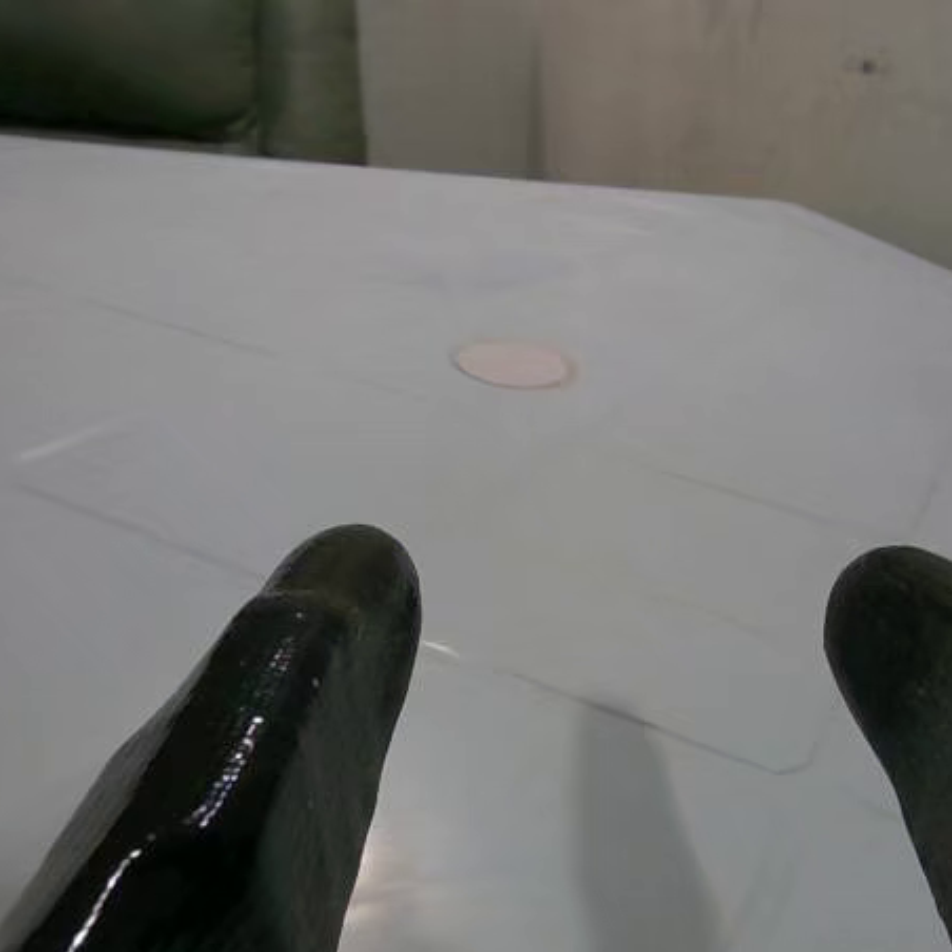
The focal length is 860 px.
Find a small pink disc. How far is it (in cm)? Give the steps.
Pixel: (517, 367)
Opposite edges: (453, 364), (573, 364)
Apparent size = 573 - 453 = 120 px
Real size ~ 5.8 cm
Distance from the camera = focal length * real size / apparent size = 860 * 5.8 / 120 = 41.6 cm
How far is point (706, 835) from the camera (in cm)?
18.7
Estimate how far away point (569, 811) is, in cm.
18.6
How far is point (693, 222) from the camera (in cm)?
80.1
